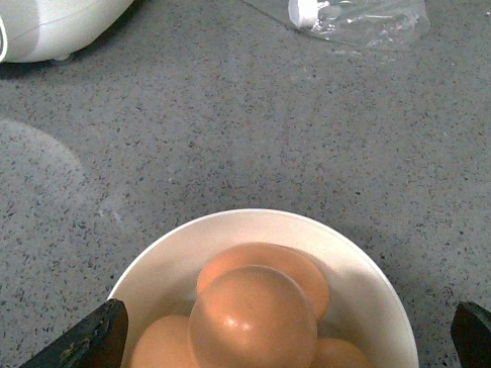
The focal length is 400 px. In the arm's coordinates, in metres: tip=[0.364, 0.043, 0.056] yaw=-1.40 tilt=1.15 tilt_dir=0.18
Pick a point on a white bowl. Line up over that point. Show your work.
White bowl: pixel (366, 315)
Where the gripper would land: (278, 332)
Offset right in the image ≈ 0.038 m
Offset up in the image ≈ 0.024 m
Image right, in the arm's axes = (cos(yaw), sin(yaw)) = (cos(-1.40), sin(-1.40)) = (0.170, -0.985)
Image up, in the arm's axes = (-sin(yaw), cos(yaw)) = (0.985, 0.170)
Move = offset right · image right + offset up · image up = 0.038 · (0.170, -0.985) + 0.024 · (0.985, 0.170) = (0.030, -0.033) m
New position = tip + move = (0.364, 0.043) + (0.030, -0.033) = (0.394, 0.010) m
Length of the move = √(0.030² + (-0.033)²) = 0.045 m
Lined up already (within 0.02 m)? 0.045 ≥ 0.02, so no
